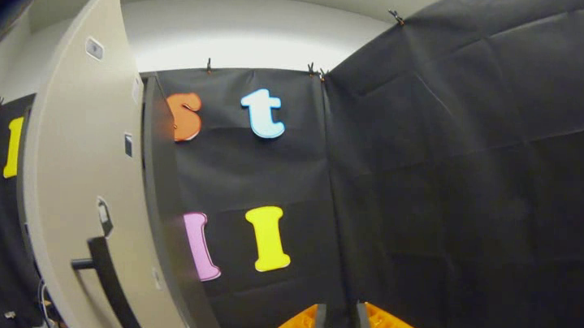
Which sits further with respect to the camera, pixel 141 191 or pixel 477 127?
pixel 477 127

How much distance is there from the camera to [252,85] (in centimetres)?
118.8

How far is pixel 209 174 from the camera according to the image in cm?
100.8

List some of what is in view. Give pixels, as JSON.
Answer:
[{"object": "door", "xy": [73, 197]}]

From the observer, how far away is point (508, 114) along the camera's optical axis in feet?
1.593

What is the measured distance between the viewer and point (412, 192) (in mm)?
785

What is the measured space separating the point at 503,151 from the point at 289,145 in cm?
86.3

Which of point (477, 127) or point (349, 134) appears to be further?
point (349, 134)

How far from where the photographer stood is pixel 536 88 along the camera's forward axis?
0.401 m

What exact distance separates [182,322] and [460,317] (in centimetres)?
80.1

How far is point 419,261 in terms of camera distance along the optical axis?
0.745 m

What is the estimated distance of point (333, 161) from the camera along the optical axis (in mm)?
1191

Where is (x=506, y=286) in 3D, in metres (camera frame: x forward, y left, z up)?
(0.451, -0.572, -0.371)

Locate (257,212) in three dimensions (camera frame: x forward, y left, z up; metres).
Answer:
(1.043, 0.146, -0.221)

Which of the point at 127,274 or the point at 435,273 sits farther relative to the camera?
the point at 435,273

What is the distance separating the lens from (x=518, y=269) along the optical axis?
0.430 metres

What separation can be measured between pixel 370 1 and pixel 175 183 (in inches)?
88.71

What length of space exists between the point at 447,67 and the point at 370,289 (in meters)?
1.016
